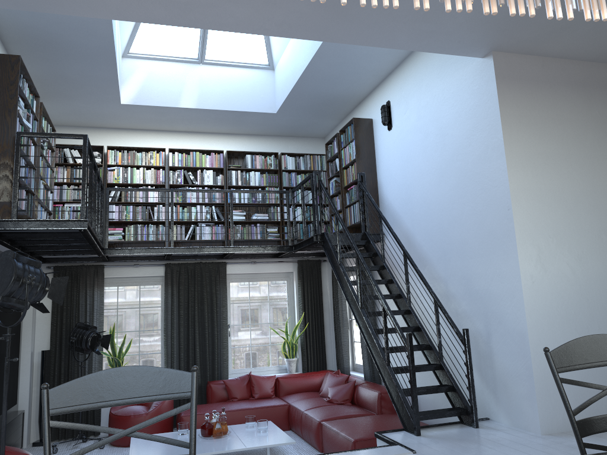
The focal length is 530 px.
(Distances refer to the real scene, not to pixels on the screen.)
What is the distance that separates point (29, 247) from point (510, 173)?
5.39 m

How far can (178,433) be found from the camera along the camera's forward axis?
6.08 m

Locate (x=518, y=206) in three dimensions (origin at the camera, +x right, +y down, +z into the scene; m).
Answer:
(1.87, 0.00, 4.55)

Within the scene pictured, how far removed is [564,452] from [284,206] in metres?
4.97

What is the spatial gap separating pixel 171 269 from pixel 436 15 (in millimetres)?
5503

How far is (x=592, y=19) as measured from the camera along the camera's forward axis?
4339 mm

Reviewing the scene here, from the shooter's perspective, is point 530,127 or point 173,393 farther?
point 530,127

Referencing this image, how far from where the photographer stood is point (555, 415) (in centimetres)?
425

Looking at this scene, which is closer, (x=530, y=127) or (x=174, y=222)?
(x=530, y=127)

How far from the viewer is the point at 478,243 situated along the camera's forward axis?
4.99 meters

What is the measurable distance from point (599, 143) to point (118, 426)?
21.0ft

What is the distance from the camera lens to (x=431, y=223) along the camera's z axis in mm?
5801

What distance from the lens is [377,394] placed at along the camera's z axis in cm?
623

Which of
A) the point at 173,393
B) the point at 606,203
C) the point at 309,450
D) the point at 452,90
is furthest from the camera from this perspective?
the point at 309,450

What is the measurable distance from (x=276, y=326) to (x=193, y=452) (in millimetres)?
7245

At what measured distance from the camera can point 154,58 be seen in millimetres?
7551

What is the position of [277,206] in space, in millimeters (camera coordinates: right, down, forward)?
(-424, 0, 8646)

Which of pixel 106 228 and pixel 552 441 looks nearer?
pixel 552 441

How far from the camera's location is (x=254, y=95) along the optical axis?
312 inches

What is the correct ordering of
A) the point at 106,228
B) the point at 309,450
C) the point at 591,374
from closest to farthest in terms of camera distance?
the point at 591,374
the point at 309,450
the point at 106,228

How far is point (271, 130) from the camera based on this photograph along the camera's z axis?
28.5 ft

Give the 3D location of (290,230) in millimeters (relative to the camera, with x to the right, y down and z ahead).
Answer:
(-197, 351, 7775)

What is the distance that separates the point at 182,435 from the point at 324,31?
15.4 ft
